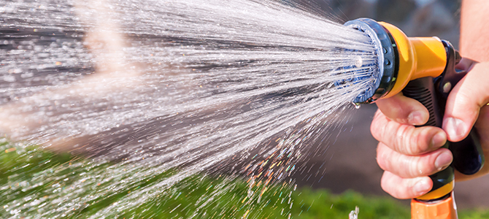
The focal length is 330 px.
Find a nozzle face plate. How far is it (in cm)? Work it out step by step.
Pixel: (382, 58)
Opposite edges: (373, 20), (381, 96)
Apparent size = sqrt((381 - 373)**2 + (96 - 20)**2) = 76 px
Actual size ~ 5.5 cm
Distance = focal length * actual size / apparent size = 330 * 5.5 / 76 = 23.9 cm
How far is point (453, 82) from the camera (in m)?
0.286
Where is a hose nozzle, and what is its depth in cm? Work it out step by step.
Pixel: (398, 58)
Opposite edges: (344, 25), (444, 68)
Apparent size = sqrt((444 - 344)**2 + (68 - 25)**2) = 109 px
Actual size ~ 7.9 cm
Distance = focal length * actual size / apparent size = 330 * 7.9 / 109 = 23.9 cm
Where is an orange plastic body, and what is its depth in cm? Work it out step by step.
Pixel: (415, 58)
Opposite edges: (400, 91), (418, 37)
Apparent size = sqrt((418 - 400)**2 + (91 - 37)**2) = 57 px
Actual size ~ 4.4 cm
Distance = focal length * actual size / apparent size = 330 * 4.4 / 57 = 25.5 cm
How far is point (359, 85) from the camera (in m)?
0.253
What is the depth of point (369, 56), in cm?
24.3
